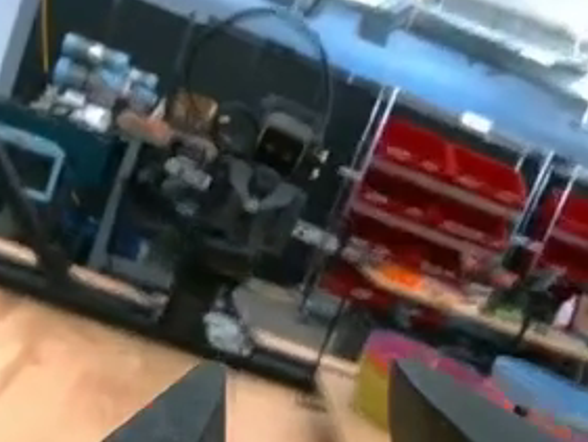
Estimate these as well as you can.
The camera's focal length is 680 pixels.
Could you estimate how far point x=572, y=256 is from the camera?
Somewhere near 4.739 metres.
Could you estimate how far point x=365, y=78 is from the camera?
Somewhere near 4.785 metres.
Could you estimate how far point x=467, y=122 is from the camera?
Somewhere near 4.857 metres.
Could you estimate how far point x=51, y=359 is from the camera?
Somewhere near 0.594 metres.
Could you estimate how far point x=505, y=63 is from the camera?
Somewhere near 4.905 metres.
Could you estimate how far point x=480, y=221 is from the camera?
Somewhere near 4.613 metres.
